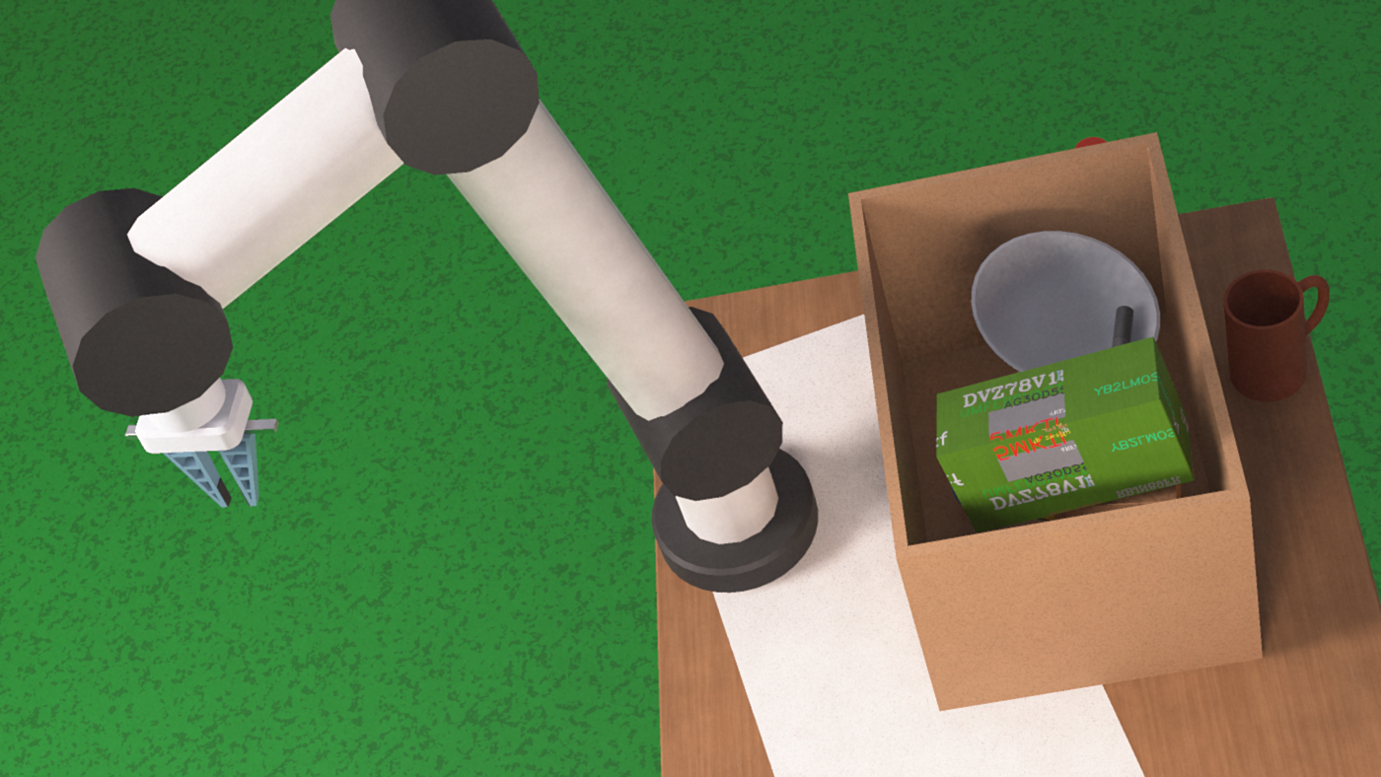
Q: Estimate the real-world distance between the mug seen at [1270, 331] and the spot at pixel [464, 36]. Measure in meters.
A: 0.78
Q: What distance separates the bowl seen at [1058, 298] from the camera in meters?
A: 1.96
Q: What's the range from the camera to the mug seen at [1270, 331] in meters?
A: 1.96
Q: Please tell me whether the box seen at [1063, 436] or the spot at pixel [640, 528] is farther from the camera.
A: spot at pixel [640, 528]
